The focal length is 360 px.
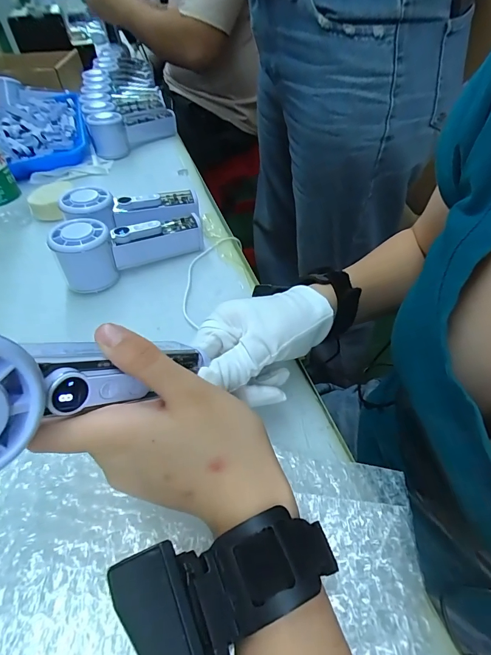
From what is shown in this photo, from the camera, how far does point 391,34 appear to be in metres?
0.41

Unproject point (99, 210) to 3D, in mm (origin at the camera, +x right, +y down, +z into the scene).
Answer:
(-161, -129, 395)

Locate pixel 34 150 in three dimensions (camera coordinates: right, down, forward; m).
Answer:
(-0.365, -0.306, 0.622)

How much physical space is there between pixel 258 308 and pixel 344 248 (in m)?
0.42

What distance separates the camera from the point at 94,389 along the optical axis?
16.4cm

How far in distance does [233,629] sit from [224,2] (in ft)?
3.43

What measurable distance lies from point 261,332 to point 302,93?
42.8 centimetres

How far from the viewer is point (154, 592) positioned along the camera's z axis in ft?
0.49

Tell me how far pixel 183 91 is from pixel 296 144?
643 mm

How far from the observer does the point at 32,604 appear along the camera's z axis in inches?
6.27

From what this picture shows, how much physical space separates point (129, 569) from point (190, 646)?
3.8 centimetres

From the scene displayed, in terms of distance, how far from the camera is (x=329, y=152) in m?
0.51

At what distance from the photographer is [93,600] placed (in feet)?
0.54

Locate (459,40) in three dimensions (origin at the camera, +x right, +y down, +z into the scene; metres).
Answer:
(0.268, -0.359, 0.449)

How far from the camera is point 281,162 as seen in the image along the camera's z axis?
69.3 cm

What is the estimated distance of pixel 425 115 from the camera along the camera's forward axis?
1.594ft

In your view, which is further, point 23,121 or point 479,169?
point 23,121

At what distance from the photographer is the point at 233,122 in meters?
1.05

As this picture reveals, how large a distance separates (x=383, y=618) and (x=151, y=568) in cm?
11.7

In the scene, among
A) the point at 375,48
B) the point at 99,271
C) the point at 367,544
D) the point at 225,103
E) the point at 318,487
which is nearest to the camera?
the point at 367,544

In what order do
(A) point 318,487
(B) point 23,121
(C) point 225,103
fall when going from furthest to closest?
(C) point 225,103, (B) point 23,121, (A) point 318,487

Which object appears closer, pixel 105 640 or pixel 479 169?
pixel 105 640

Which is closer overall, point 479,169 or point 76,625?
point 76,625
